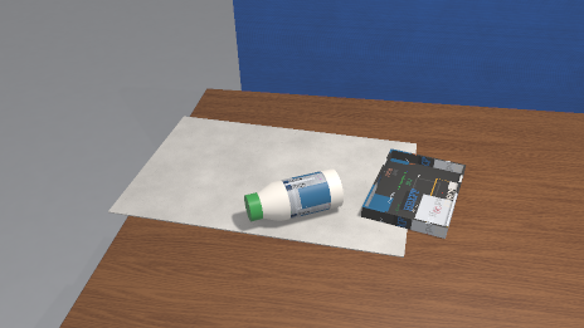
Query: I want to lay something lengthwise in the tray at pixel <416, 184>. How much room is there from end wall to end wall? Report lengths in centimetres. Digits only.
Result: 11.9
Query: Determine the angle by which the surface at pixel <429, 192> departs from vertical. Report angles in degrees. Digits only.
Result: 90
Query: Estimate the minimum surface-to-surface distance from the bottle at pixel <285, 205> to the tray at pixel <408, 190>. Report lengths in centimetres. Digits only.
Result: 2.1
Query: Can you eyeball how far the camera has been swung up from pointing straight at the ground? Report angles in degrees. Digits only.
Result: 54
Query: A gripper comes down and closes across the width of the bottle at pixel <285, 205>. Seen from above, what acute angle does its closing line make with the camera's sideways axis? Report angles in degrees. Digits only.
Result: 73
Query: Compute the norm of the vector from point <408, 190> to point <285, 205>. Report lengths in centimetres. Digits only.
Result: 16.0
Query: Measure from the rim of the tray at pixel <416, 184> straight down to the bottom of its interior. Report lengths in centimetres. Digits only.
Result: 1.3
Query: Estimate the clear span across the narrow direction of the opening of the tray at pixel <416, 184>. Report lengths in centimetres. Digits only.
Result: 9.1
